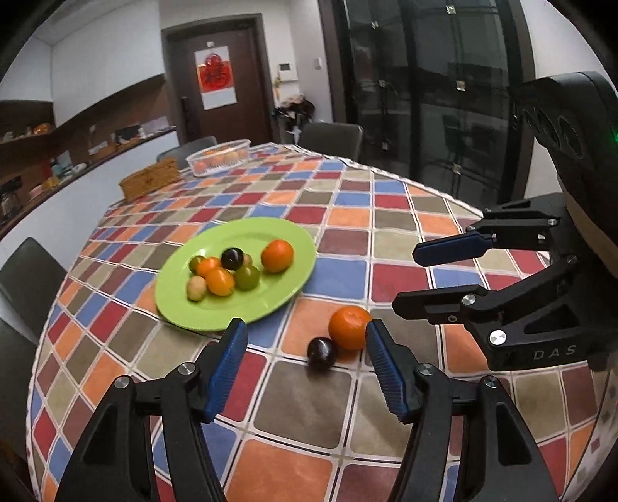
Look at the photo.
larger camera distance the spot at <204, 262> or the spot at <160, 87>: The spot at <160, 87>.
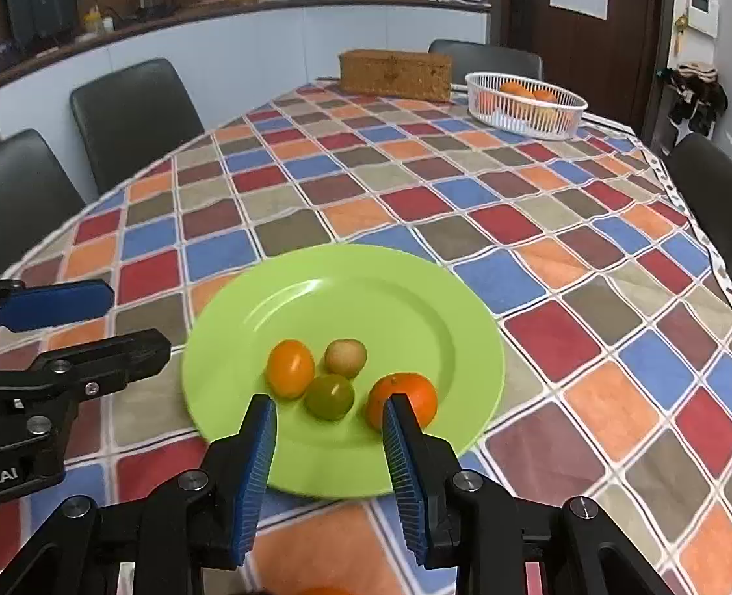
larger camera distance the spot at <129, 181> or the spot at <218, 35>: The spot at <218, 35>.
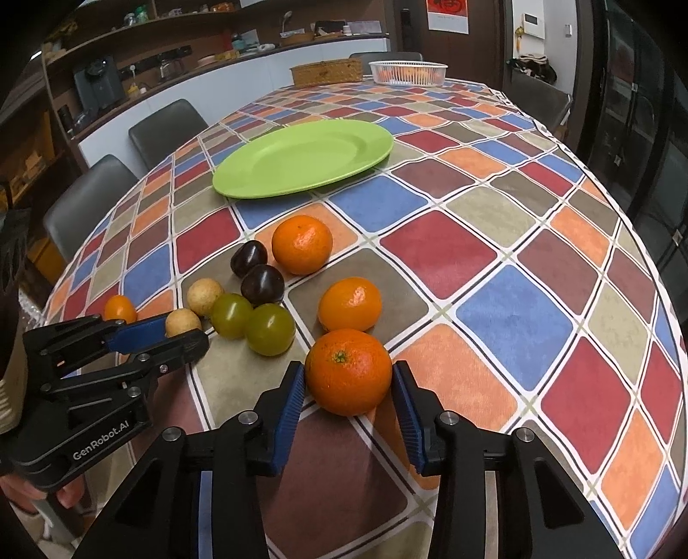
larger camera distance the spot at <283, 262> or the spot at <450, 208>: The spot at <450, 208>.
